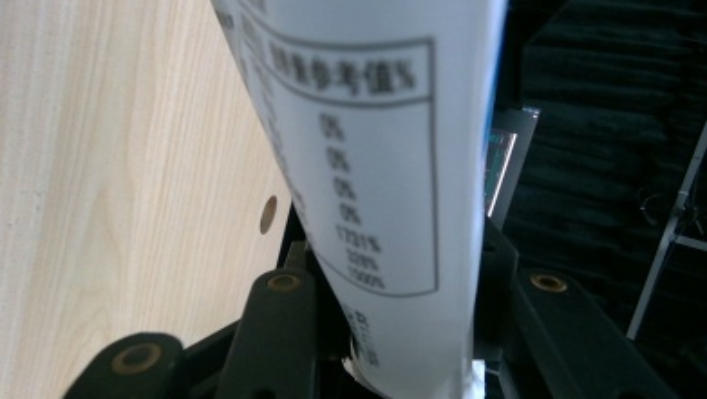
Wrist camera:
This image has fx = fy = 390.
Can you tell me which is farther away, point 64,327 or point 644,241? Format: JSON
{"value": "point 644,241"}

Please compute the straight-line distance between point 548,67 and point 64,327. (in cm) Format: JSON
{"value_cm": 180.3}

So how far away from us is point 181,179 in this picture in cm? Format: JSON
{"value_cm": 27.6}

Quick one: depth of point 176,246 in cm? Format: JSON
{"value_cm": 29.3}

